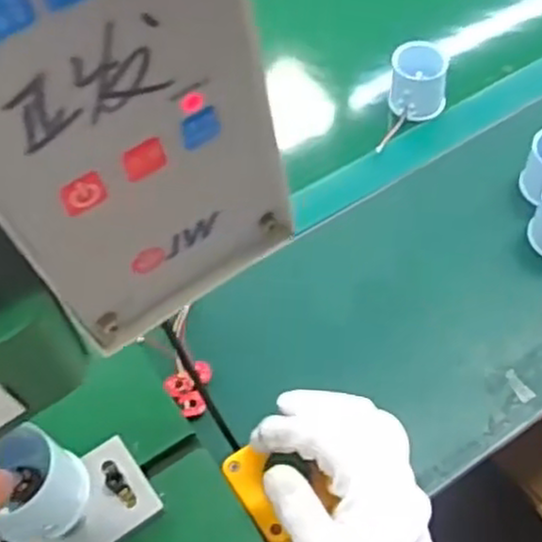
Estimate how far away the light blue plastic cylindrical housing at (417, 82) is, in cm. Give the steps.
Opposite edges: (417, 41), (417, 123)
True span ≈ 7.8 cm
Apparent span = 123 - 41 = 82 px
Focal length ≈ 740 px
Distance from the camera = focal length × true span / apparent span = 740 × 7.8 / 82 = 70.4 cm
